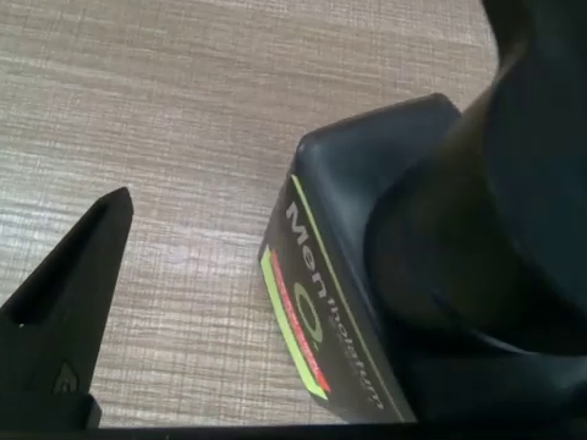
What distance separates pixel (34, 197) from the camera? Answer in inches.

5.8 inches

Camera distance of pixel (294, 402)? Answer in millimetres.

151 millimetres

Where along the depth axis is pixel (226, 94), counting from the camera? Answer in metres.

0.172 metres

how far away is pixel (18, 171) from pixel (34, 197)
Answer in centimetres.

1.3 centimetres

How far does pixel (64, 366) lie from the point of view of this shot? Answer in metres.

0.075 metres

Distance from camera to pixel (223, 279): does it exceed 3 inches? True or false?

True

